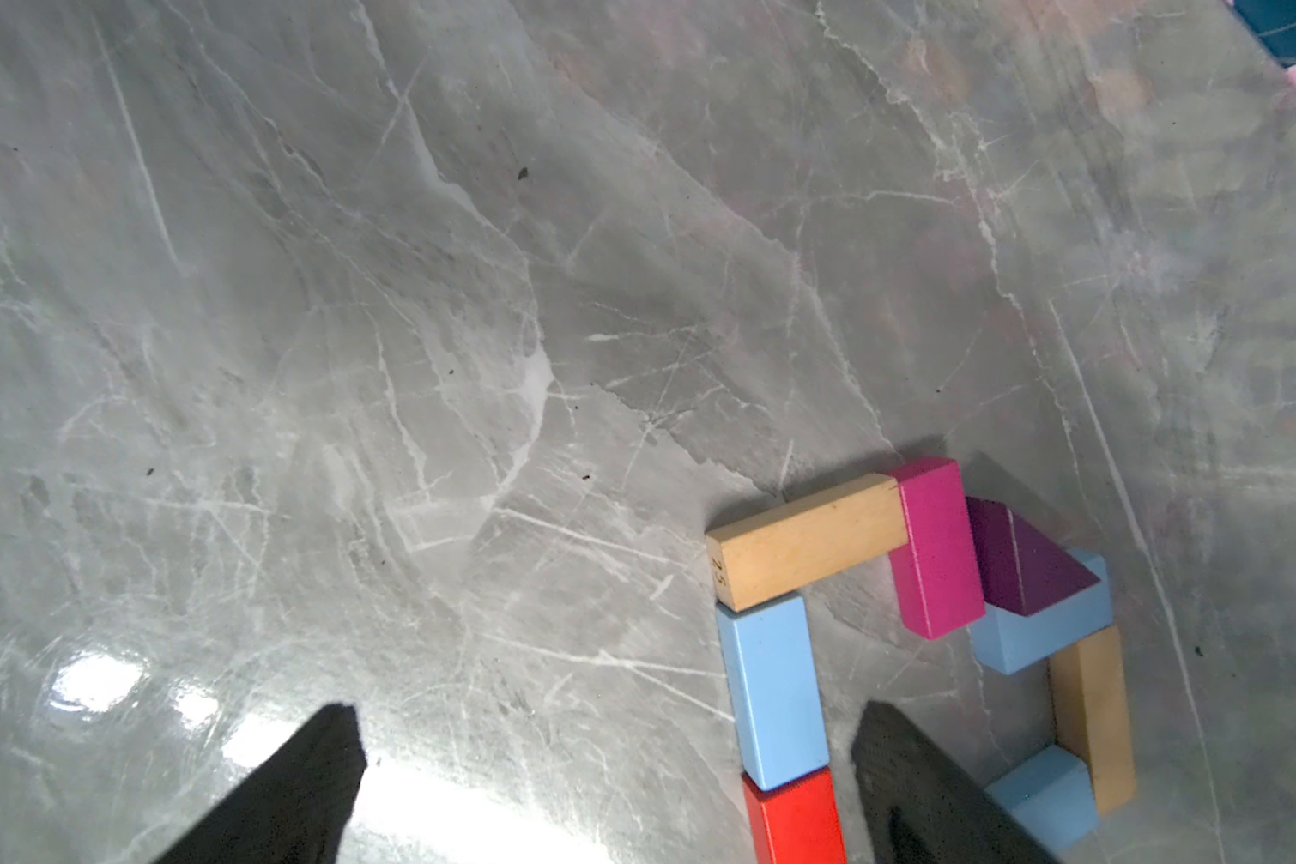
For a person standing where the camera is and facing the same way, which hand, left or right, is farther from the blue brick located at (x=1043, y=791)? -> left
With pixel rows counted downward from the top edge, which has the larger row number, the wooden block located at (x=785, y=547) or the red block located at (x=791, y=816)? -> the red block
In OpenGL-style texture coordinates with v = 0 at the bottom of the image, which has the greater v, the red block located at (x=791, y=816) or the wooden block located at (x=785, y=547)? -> the wooden block
